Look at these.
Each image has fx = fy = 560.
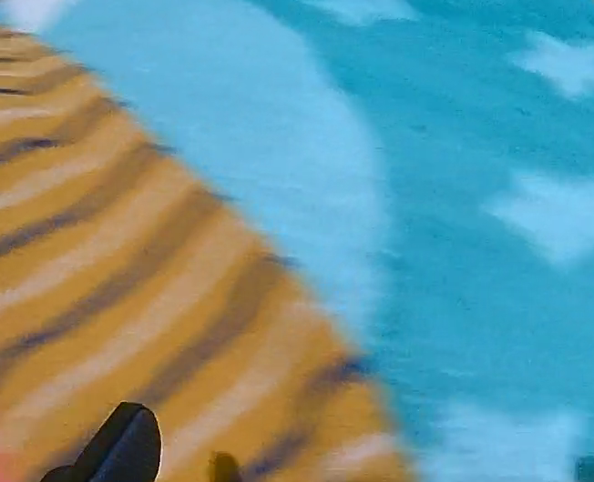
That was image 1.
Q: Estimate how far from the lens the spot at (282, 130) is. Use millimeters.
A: 231
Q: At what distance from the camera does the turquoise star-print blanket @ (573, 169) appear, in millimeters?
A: 210
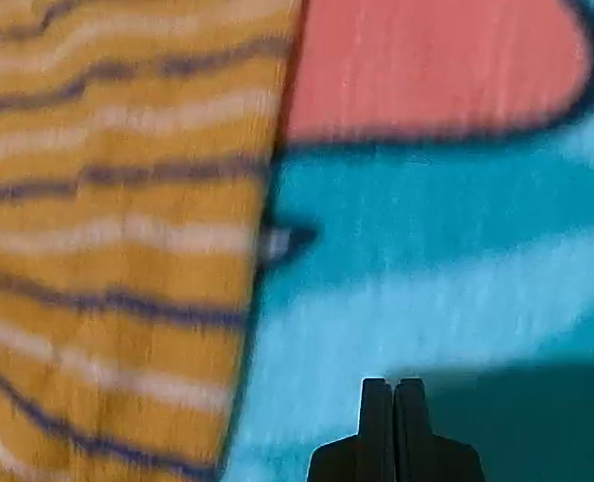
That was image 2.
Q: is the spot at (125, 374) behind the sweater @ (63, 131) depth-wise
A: No
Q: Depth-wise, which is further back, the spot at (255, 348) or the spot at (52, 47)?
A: spot at (52, 47)
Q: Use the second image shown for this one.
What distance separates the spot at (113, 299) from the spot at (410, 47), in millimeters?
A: 121
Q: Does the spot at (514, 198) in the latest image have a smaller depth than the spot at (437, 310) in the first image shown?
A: Yes
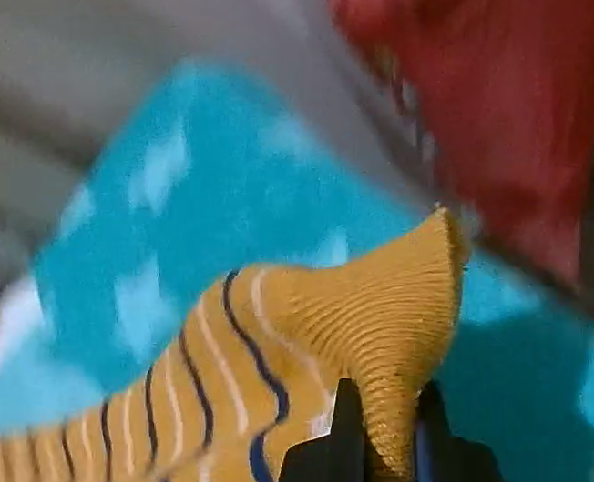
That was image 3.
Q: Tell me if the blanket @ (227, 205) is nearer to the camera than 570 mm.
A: Yes
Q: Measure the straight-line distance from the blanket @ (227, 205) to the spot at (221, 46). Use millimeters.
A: 315
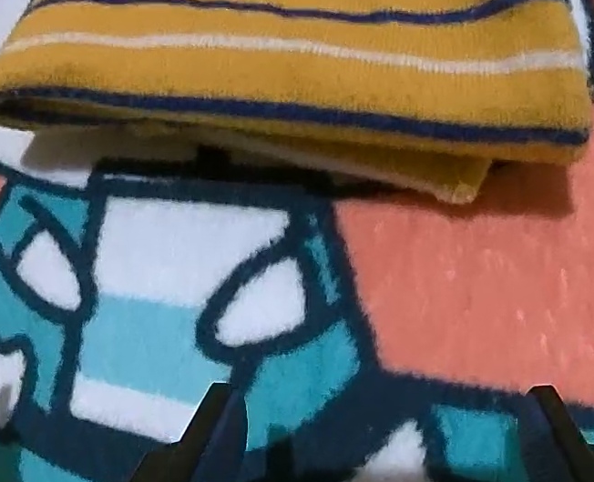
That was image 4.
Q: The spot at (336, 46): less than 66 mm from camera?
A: No
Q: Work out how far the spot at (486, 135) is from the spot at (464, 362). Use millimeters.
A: 65
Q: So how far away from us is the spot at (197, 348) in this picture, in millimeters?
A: 174
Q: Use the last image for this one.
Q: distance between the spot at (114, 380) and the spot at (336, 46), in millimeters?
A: 125
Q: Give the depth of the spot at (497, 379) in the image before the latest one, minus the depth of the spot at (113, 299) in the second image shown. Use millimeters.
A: 34
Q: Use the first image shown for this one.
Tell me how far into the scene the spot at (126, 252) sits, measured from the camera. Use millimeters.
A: 196
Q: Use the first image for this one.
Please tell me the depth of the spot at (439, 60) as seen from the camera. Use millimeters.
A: 251
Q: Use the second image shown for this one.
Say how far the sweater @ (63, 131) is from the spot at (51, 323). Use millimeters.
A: 71
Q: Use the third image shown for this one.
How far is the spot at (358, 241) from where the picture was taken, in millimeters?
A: 263
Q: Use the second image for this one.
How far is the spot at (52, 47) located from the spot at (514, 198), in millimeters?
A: 194
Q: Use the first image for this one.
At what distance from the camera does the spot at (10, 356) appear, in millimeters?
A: 172
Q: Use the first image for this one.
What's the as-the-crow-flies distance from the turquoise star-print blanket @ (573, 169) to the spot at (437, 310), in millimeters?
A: 92
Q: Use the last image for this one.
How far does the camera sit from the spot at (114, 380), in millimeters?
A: 174
